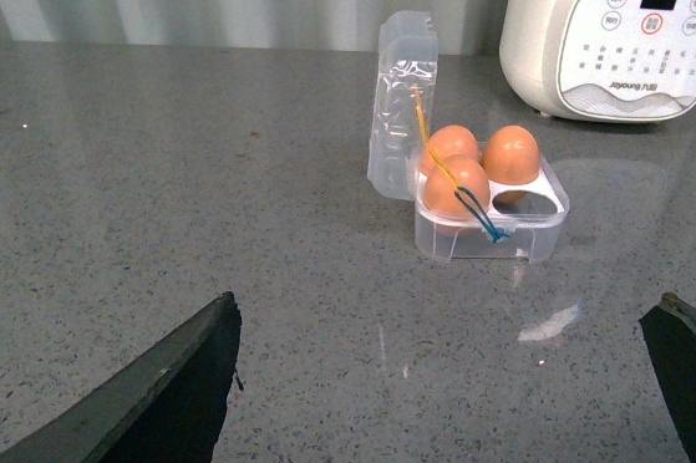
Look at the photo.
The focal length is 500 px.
> The egg at pixel [452, 140]: left or right of the hand?
right
> How far forward, along the gripper's axis, is the egg at pixel [452, 140] from the tips of the jaws? [millimeters]
240 mm
